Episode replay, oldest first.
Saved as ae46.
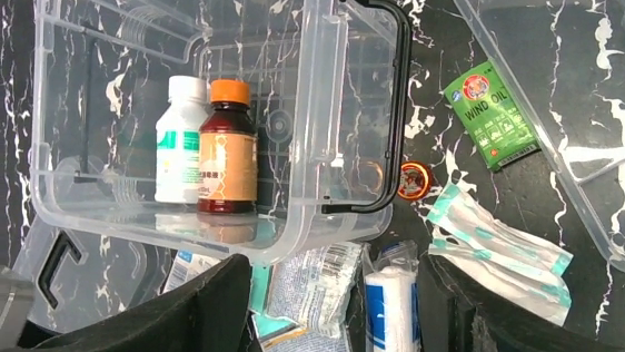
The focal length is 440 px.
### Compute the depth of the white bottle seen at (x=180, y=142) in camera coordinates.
0.333 m.

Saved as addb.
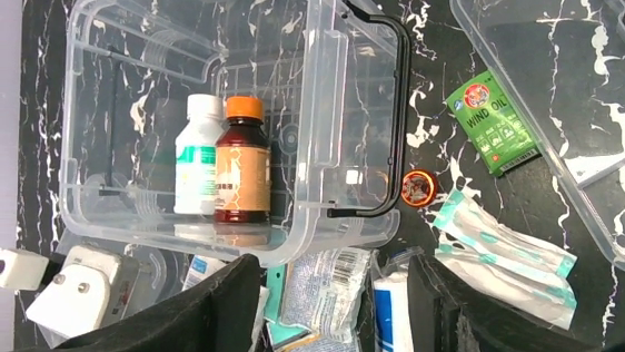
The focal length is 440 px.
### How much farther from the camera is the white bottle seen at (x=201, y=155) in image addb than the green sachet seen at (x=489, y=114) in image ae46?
0.100 m.

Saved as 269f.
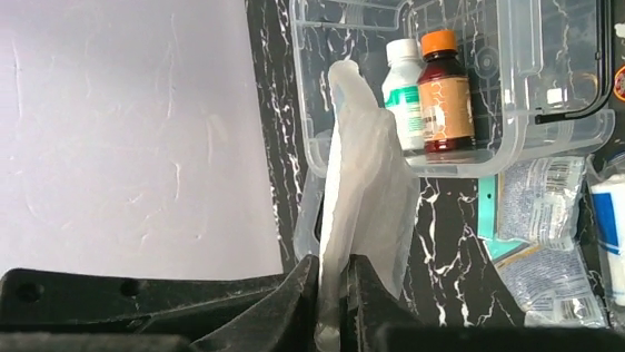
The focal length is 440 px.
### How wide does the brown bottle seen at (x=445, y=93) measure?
0.041 m.

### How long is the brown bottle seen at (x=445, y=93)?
0.101 m.

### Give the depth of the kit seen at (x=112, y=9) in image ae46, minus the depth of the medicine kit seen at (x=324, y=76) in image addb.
0.105 m.

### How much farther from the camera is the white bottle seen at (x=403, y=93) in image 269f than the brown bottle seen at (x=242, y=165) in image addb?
0.060 m.

